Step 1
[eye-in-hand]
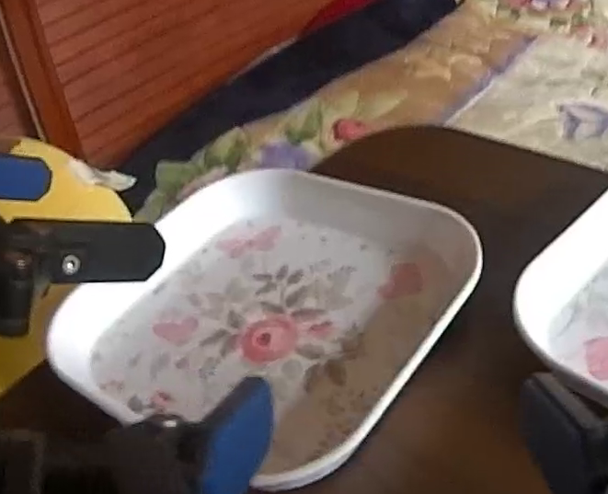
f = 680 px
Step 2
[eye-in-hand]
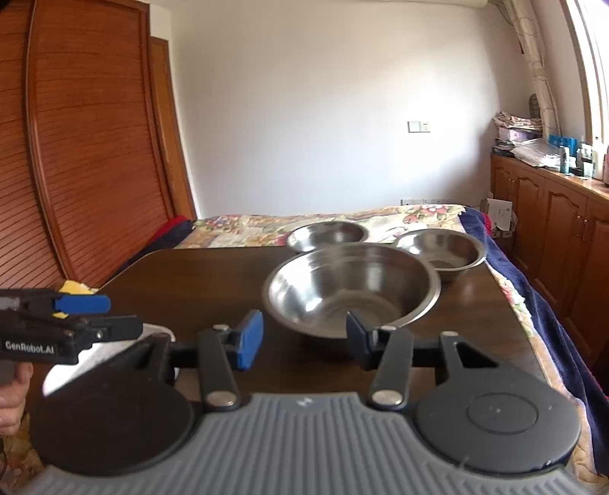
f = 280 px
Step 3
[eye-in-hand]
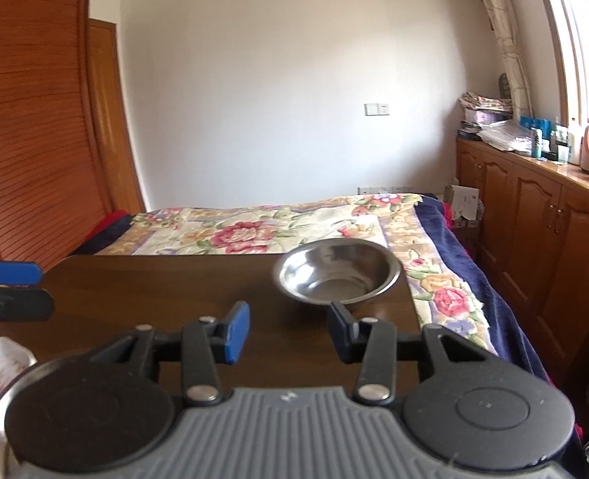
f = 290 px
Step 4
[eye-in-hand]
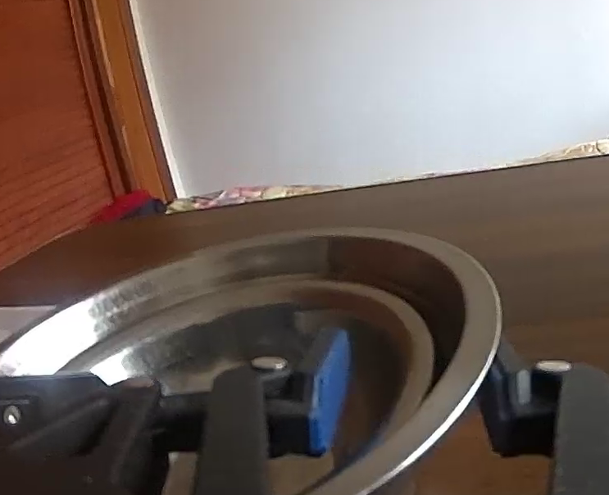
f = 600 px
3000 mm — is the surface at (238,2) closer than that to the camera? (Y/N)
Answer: Y.
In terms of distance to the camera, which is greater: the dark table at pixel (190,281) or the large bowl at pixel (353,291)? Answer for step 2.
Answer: dark table
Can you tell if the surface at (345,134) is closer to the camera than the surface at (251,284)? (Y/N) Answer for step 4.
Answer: N.
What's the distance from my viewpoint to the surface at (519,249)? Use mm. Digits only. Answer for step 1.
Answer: 271
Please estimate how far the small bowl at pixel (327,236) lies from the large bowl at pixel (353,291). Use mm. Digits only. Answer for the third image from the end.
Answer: 142
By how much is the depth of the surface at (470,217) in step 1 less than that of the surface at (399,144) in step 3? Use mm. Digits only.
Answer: 1512
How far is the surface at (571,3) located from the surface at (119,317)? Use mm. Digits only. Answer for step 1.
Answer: 1069
